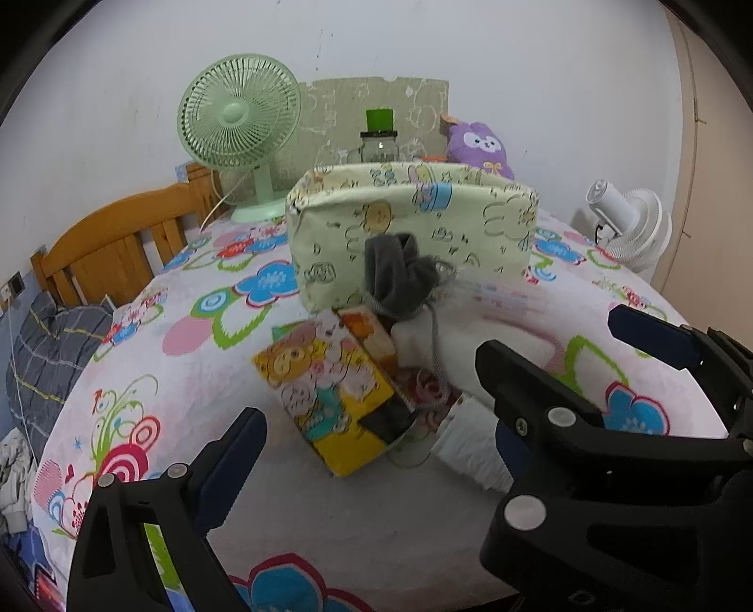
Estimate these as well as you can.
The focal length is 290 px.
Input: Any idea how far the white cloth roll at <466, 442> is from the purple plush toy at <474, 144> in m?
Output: Around 0.608m
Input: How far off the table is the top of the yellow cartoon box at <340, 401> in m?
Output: Around 0.049m
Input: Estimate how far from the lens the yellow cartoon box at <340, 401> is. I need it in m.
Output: Around 0.126m
